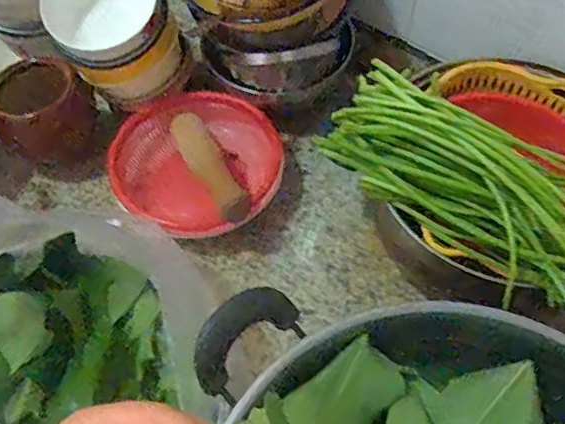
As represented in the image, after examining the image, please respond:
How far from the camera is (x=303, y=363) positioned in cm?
43.5

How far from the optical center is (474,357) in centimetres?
44.9

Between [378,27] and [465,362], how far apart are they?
14.31 inches

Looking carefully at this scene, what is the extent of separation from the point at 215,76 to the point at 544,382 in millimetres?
437

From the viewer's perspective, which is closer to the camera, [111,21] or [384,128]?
[384,128]

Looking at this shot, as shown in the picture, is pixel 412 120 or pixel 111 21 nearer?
pixel 412 120

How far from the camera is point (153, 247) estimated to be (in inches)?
22.52

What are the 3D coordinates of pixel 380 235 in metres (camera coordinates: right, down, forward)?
(0.104, 0.025, 0.616)

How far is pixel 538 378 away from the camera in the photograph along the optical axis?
0.437m

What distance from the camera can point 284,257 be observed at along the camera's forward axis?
59.8 cm

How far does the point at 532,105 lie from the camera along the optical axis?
560 millimetres

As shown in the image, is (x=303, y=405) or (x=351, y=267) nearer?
(x=303, y=405)

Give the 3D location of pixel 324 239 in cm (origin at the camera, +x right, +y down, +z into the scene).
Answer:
(4.4, 2.9, 61.3)

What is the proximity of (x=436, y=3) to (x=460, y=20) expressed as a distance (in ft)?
0.100

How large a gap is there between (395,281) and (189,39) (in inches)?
13.14

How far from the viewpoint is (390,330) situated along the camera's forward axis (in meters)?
0.452

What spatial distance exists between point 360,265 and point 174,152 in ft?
0.812

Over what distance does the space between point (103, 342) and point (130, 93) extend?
0.274 m

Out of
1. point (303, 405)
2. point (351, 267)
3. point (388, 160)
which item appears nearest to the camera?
point (303, 405)

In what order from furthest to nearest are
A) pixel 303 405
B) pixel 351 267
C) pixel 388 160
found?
pixel 351 267
pixel 388 160
pixel 303 405

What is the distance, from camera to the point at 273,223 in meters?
0.616

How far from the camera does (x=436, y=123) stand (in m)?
0.458

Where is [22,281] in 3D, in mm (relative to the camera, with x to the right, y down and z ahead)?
(-237, 63, 525)
